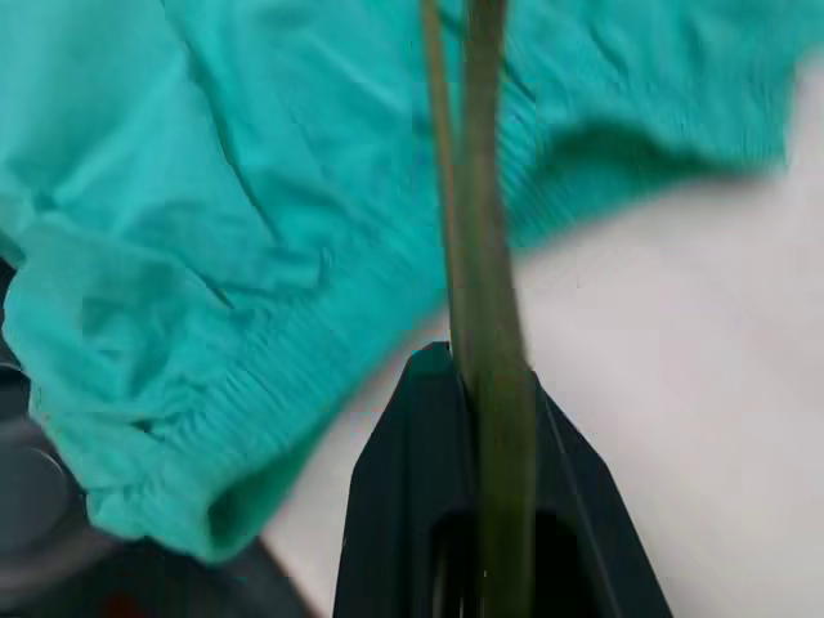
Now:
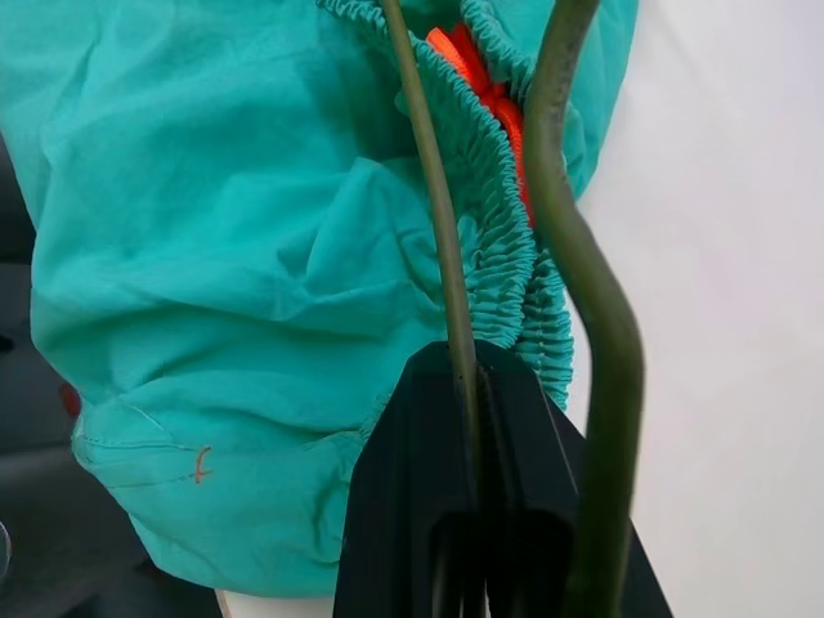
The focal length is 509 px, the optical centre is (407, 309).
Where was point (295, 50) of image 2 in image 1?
out of view
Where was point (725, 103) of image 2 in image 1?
out of view
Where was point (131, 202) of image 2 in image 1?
out of view
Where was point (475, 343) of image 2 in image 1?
on the gripper
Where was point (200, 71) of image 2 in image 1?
out of view
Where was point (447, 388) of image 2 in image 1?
on the gripper
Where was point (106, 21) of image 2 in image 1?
out of view
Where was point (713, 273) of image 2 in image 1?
out of view
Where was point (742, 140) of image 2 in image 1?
out of view
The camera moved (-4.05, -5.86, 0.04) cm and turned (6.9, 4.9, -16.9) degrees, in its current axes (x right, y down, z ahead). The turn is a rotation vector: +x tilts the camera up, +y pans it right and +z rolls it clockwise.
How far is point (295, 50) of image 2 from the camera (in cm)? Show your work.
In image 1: out of view, so can't triangulate
Depth by eye: about 13.6 cm
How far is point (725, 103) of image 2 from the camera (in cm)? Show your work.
In image 1: out of view, so can't triangulate
Depth by eye: about 21.1 cm
